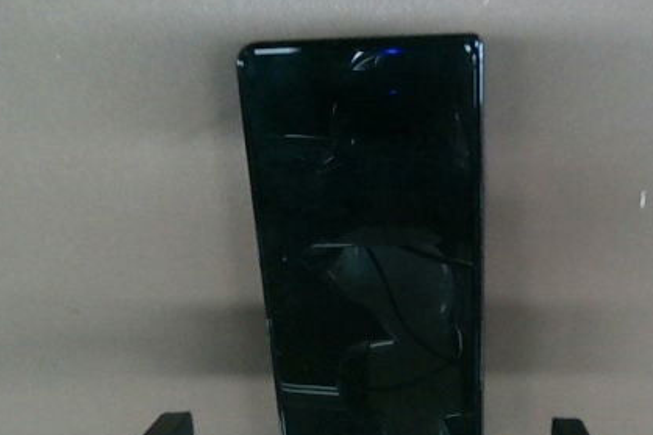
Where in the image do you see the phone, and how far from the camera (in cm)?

(364, 255), 18.5 cm

